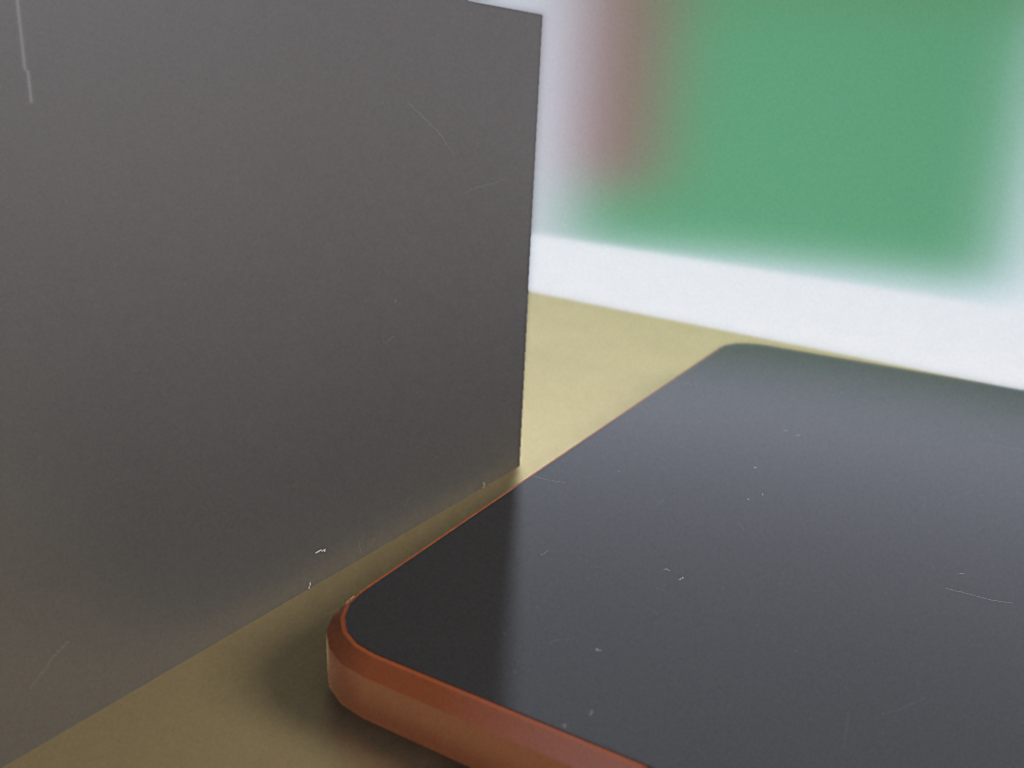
> How far from the camera would you say the surface at <666, 388> is?
I'd estimate 18.3 cm.
> What's the distance from my viewpoint to the surface at <6, 751>?
About 8.7 cm from the camera.
> How far away does the surface at <95, 649> sit from the point where this was shot?
About 9.3 cm.
> depth of the surface at <368, 618>
Maybe 9.9 cm.
> Can you tell how far the surface at <12, 185> is from the camera?
Estimated at 7.7 cm.
> Please estimate how far the surface at <368, 618> lies from the surface at <95, 649>.
2.8 cm
